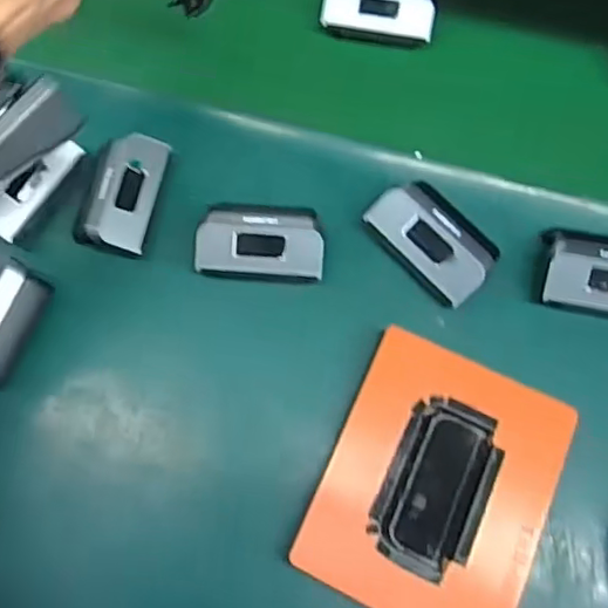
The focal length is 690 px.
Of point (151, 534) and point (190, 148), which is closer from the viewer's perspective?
point (151, 534)

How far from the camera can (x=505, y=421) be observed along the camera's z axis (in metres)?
0.40

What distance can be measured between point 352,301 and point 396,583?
157mm

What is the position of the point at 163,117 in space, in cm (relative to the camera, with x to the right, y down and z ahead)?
(-9.9, -13.0, 45.5)

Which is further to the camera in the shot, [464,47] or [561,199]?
[464,47]

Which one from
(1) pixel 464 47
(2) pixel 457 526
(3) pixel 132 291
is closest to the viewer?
(2) pixel 457 526

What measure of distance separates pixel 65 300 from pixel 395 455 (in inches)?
8.46

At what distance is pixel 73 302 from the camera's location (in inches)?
16.50

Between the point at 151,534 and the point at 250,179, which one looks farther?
the point at 250,179

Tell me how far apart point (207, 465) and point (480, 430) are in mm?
152

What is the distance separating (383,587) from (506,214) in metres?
0.23

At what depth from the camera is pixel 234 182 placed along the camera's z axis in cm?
45.7

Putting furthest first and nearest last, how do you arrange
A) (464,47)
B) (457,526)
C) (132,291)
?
(464,47)
(132,291)
(457,526)

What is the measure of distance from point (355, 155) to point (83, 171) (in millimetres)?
182

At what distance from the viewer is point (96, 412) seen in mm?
400

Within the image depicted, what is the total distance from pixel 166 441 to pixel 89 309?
9.4 cm

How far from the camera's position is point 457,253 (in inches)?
16.07

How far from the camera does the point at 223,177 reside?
1.500 feet

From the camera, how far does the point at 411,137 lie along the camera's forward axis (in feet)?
1.89

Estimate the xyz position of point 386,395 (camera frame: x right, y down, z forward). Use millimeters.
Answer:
(42, 47, 393)

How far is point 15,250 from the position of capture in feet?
1.35

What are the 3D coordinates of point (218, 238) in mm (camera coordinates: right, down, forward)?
(-53, -42, 405)

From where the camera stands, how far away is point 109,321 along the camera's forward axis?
1.377 feet
